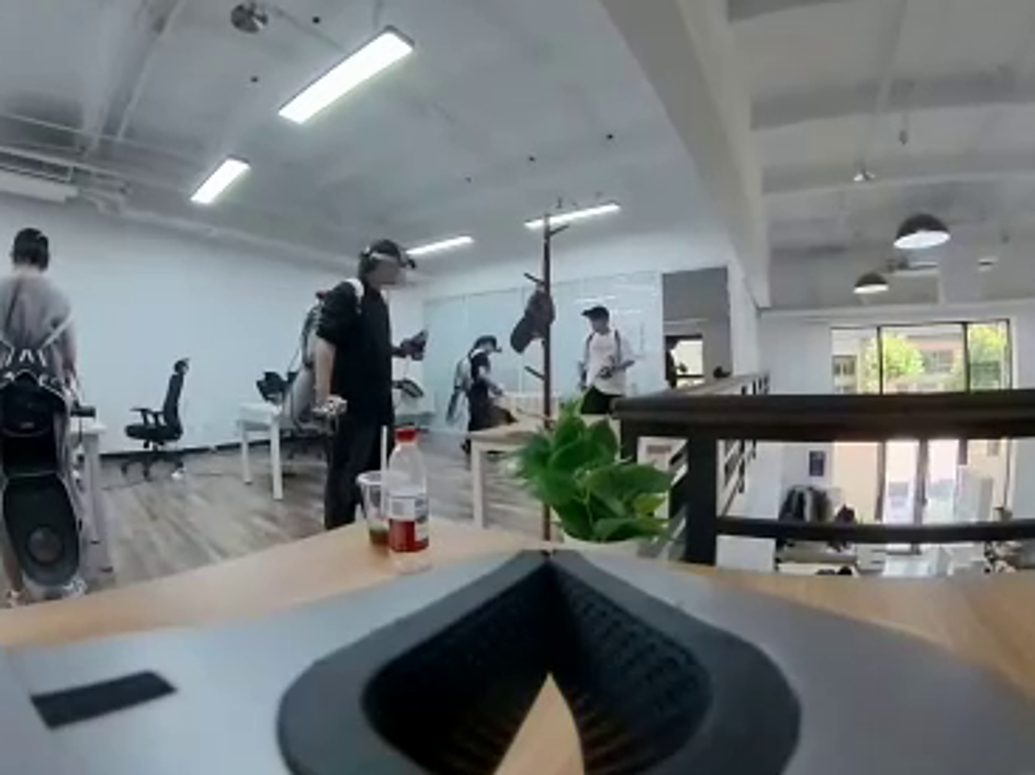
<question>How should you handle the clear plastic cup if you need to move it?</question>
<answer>Grip it gently and keep it upright so it doesn't crush or spill.</answer>
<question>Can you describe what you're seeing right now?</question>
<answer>I see a bright office with white walls where several people wearing caps and backpack-like gear are standing around, with a wooden table, drinks and a green plant in front of me.</answer>
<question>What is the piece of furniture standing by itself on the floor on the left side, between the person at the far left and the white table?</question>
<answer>A black office chair</answer>
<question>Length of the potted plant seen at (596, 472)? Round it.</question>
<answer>8 inches.</answer>
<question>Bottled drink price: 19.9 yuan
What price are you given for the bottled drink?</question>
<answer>The bottled drink is priced at 19.9 yuan.</answer>
